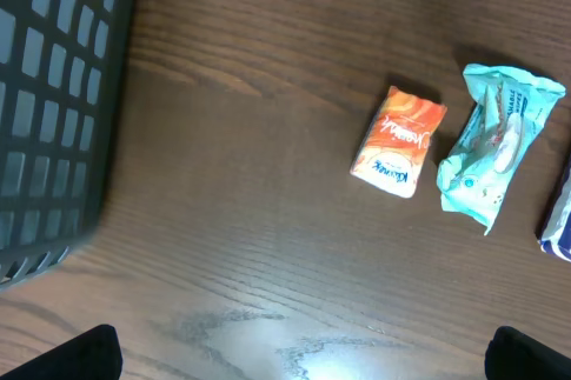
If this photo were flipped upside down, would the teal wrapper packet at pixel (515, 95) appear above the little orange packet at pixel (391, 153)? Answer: no
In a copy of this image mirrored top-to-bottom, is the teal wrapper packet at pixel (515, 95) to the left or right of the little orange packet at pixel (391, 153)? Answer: right
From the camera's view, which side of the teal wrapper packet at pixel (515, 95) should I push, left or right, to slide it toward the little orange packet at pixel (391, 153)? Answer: right
